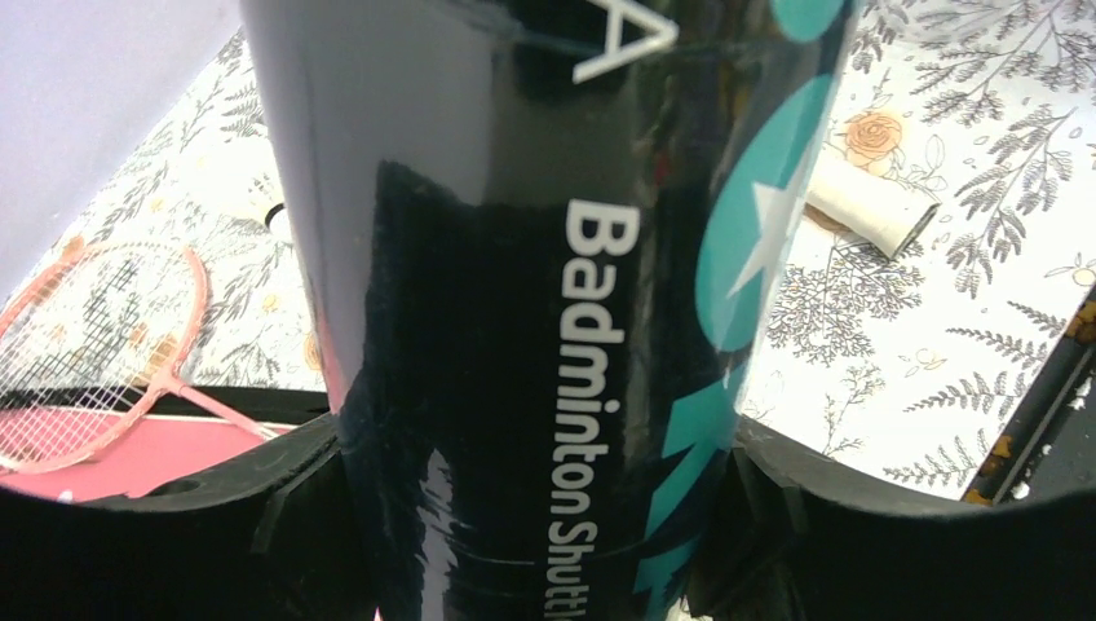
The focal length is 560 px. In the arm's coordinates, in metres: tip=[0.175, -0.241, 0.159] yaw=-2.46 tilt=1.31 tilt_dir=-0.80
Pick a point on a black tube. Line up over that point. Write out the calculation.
Black tube: at (538, 175)
Spot straight below the gripper: (642, 467)
Offset right in the picture ≈ 0.035 m (measured parallel to the ground, though from here the point appears left of the landing spot)
Offset up in the picture ≈ -0.013 m (measured parallel to the ground, though from here the point appears above the landing spot)
Picture right, in the arm's axes = (cos(yaw), sin(yaw)) = (cos(-2.46), sin(-2.46)) = (-0.777, -0.630)
Picture up, in the arm's axes = (-sin(yaw), cos(yaw)) = (0.630, -0.777)
Move = offset right × picture right + offset up × picture up = 0.035 × (-0.777, -0.630) + (-0.013) × (0.630, -0.777) = (-0.035, -0.012) m
New position = tip + move = (0.175, -0.241) + (-0.035, -0.012) = (0.140, -0.253) m
Length of the move = √((-0.035)² + (-0.012)²) = 0.037 m
Lined up to begin with (within 0.02 m)? 0.037 ≥ 0.02, so no
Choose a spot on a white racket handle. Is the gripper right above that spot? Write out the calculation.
White racket handle: at (865, 201)
Spot straight below the gripper: (642, 467)
Offset right in the picture ≈ 0.119 m
Offset up in the picture ≈ 0.113 m
Picture right, in the arm's axes = (cos(yaw), sin(yaw)) = (cos(-2.46), sin(-2.46)) = (-0.777, -0.630)
Picture up, in the arm's axes = (-sin(yaw), cos(yaw)) = (0.630, -0.777)
Move = offset right × picture right + offset up × picture up = 0.119 × (-0.777, -0.630) + 0.113 × (0.630, -0.777) = (-0.021, -0.163) m
New position = tip + move = (0.175, -0.241) + (-0.021, -0.163) = (0.154, -0.404) m
Length of the move = √((-0.021)² + (-0.163)²) = 0.164 m
Lined up (within 0.02 m)? 0.164 ≥ 0.02, so no
